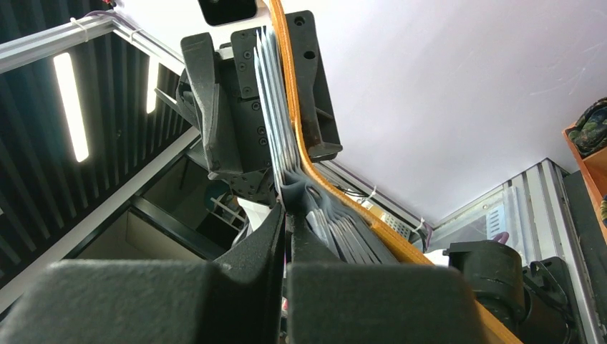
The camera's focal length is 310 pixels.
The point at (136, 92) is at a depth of 124.3 in.
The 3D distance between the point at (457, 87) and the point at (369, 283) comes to 23.1 in.
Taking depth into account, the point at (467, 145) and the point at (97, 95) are 119.5 in apart.
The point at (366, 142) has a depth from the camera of 26.8 in.
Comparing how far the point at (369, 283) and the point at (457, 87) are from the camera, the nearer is the point at (369, 283).
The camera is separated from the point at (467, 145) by 23.3 in.
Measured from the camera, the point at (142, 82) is 124.0 in away.
